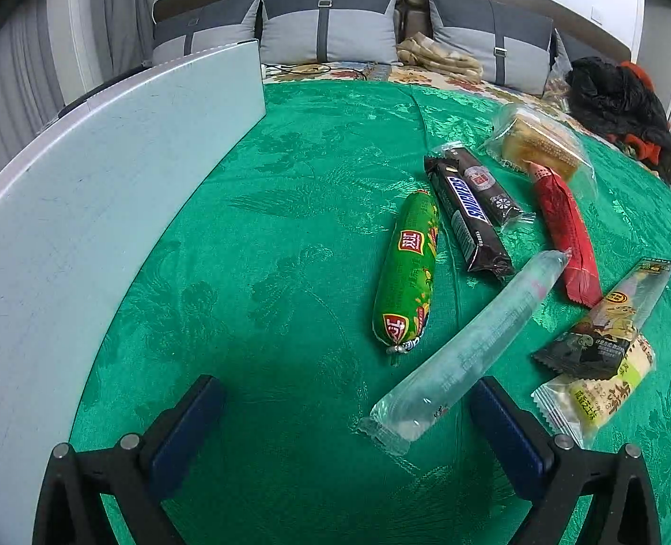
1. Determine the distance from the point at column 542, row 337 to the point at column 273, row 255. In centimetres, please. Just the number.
15.0
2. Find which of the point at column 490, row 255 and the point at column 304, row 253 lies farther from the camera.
point at column 304, row 253
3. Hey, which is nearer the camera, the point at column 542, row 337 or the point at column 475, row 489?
point at column 475, row 489
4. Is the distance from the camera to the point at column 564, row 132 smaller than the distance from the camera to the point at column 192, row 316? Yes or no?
no
